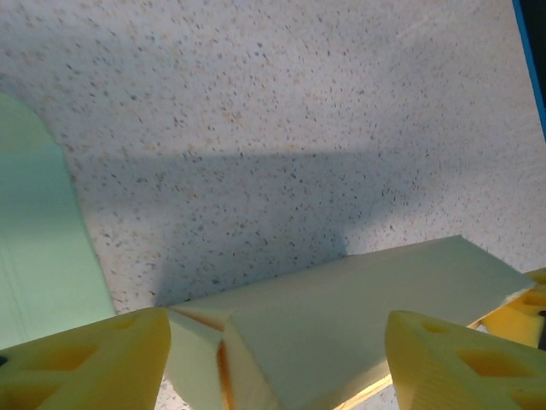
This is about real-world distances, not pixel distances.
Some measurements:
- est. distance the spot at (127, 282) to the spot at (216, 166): 3.5 inches
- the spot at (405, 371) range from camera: 3.2 inches
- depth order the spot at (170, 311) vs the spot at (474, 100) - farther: the spot at (474, 100)
